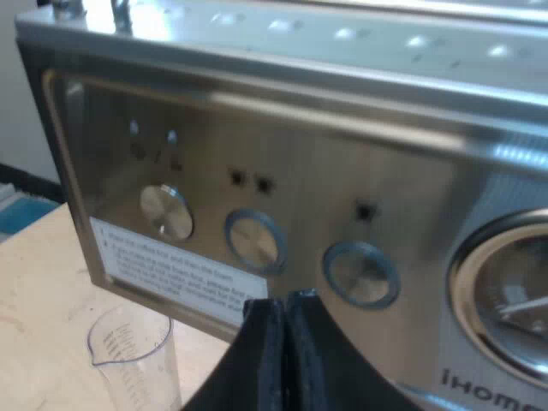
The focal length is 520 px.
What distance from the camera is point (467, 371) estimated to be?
0.129 metres

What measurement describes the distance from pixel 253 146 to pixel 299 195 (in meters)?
0.016

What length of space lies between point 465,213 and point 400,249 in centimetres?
1.8

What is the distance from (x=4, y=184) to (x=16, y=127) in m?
0.357

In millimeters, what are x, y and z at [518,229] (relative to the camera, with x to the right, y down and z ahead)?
(47, 3, 104)

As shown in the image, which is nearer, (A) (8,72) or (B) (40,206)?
(A) (8,72)

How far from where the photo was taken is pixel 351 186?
0.118 metres

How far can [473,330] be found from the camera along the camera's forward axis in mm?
122

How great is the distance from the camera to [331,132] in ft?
0.373

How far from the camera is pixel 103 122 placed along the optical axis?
0.488ft

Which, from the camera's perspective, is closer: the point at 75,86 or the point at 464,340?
the point at 464,340

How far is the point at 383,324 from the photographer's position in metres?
0.136

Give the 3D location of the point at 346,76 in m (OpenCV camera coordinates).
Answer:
(0.013, -0.028, 0.108)

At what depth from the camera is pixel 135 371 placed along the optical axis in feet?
1.049

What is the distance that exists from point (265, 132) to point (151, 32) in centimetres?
4.0

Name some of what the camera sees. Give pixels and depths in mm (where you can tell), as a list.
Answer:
- empty measuring glass (133, 360)
- espresso machine (342, 162): 116 mm

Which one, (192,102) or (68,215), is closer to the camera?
(192,102)

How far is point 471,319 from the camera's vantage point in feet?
0.397
